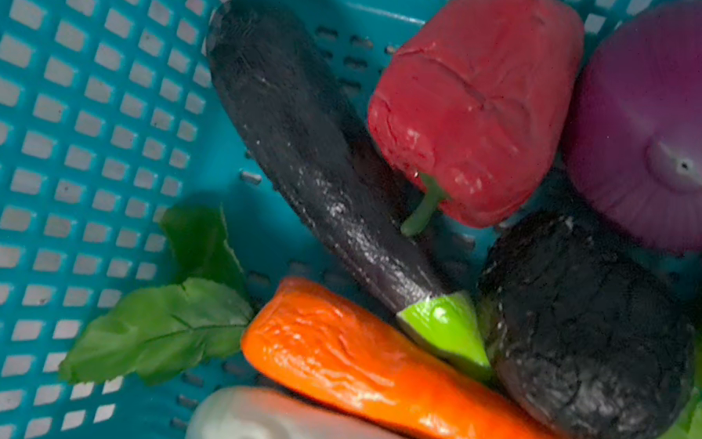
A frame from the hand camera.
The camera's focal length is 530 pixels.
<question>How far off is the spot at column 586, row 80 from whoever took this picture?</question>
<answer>167mm</answer>
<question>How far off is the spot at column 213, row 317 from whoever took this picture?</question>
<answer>194mm</answer>
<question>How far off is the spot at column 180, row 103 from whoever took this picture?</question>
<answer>208mm</answer>
